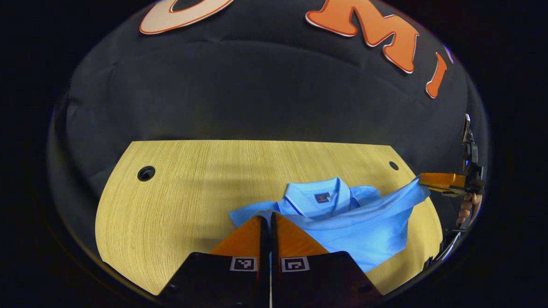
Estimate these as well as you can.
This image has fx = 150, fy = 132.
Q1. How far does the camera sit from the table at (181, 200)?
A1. Estimated at 0.253m.

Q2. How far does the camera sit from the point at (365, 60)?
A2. Estimated at 0.241m.

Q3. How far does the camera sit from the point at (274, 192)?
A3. Estimated at 0.318m.

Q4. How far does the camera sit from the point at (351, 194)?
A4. Estimated at 0.325m.

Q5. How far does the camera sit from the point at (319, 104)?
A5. Estimated at 0.355m.

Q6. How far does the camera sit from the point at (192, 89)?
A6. Estimated at 0.277m.

